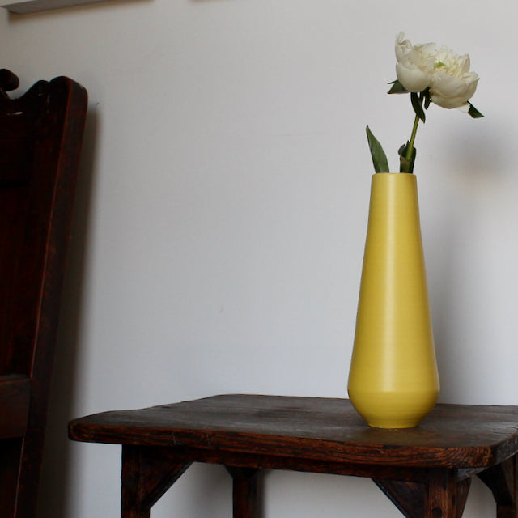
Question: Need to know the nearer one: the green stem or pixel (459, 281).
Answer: green stem

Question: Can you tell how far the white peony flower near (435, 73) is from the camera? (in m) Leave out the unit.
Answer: 1.51

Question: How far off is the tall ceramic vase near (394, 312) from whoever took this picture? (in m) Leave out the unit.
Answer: 1.51

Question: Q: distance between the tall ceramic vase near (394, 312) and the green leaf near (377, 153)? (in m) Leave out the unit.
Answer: 0.22

